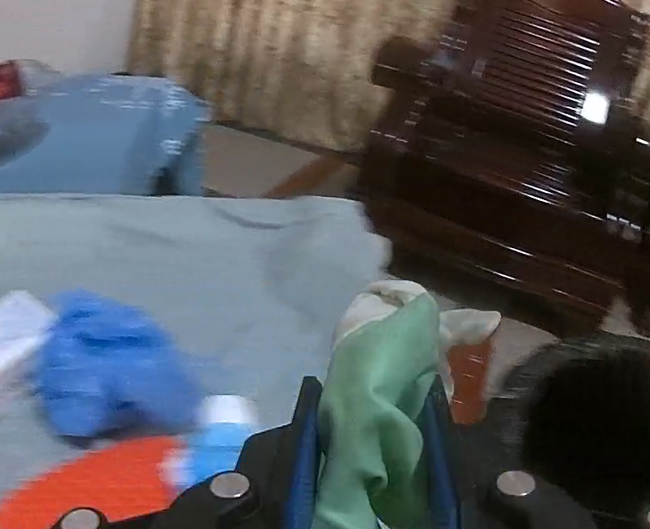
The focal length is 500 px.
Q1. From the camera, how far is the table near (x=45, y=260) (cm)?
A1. Depth: 37.0 centimeters.

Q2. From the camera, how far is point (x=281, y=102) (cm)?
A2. Depth: 214.9 centimeters.

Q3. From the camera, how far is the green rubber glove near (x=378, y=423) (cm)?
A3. Depth: 9.7 centimeters.

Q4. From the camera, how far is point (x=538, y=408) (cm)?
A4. Depth: 30.9 centimeters.

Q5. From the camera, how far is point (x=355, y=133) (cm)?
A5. Depth: 211.2 centimeters.

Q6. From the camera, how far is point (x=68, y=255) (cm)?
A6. Depth: 37.8 centimeters.

